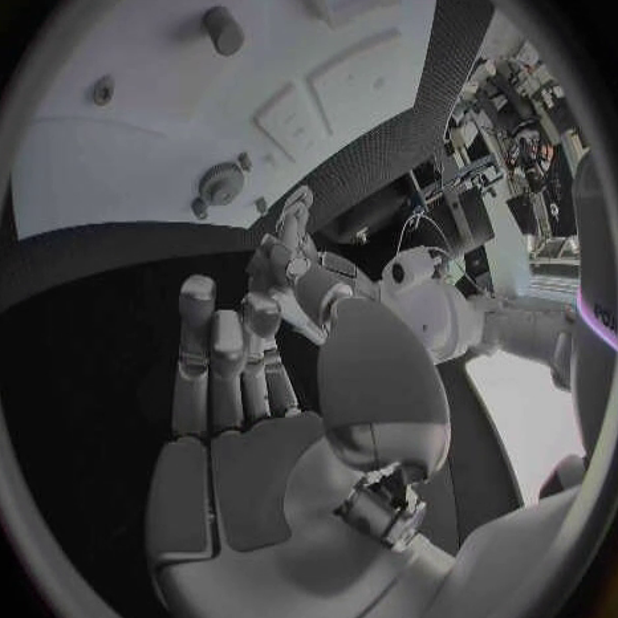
How far is the small gear located at (x=222, y=188) away from the surface at (x=198, y=192)? (in meters)
=> Roughly 0.037 m.
Is the surface at (x=332, y=203) located more distant from the camera compared to the small gear located at (x=222, y=188)? True or false?
=> True
How far from the surface at (x=307, y=133) is the surface at (x=154, y=224)? (in meters)
=> Somewhere around 0.229 m.
Estimate how far from the lens the surface at (x=324, y=118) is. (in meters)
=> I'd say 0.181 m.
